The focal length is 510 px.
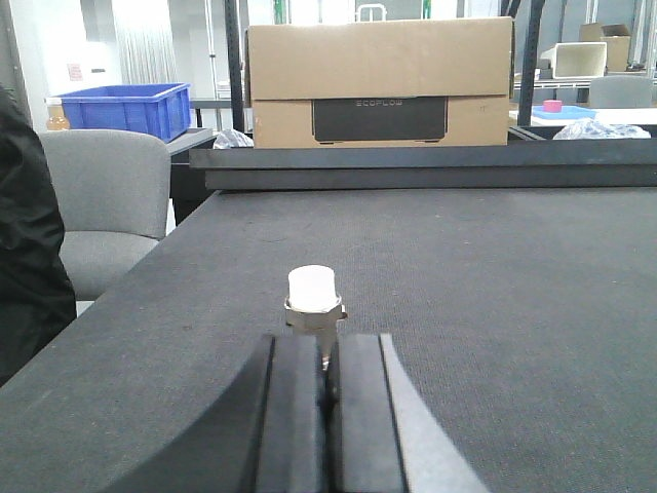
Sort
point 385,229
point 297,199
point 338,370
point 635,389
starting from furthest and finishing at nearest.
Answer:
point 297,199 > point 385,229 > point 635,389 > point 338,370

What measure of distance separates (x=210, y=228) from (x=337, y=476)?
705 millimetres

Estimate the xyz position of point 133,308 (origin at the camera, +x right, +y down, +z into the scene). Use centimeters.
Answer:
(-18.3, 8.5, 51.1)

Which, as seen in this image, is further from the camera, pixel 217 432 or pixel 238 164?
pixel 238 164

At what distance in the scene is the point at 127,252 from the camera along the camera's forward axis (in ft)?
3.996

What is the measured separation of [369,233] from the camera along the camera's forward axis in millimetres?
698

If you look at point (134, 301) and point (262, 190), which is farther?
point (262, 190)

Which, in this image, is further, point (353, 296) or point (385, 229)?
point (385, 229)

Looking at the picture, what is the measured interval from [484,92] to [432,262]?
466 mm

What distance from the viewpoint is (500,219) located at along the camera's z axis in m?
0.729

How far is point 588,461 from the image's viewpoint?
0.976 feet

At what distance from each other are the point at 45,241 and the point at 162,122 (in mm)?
936

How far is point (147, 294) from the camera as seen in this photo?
543 millimetres

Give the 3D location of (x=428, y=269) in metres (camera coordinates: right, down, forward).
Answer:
(0.126, 0.051, 0.574)

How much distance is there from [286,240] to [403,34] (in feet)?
1.489

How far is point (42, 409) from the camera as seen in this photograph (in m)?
0.365

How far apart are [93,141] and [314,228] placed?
74.7cm

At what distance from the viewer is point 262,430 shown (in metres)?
0.076

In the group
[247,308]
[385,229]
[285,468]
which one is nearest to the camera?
[285,468]

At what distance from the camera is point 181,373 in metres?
0.395

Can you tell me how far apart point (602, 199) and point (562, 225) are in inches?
6.10

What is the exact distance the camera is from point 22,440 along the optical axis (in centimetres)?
33.4

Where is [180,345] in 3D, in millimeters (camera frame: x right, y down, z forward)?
(-117, 104, 435)
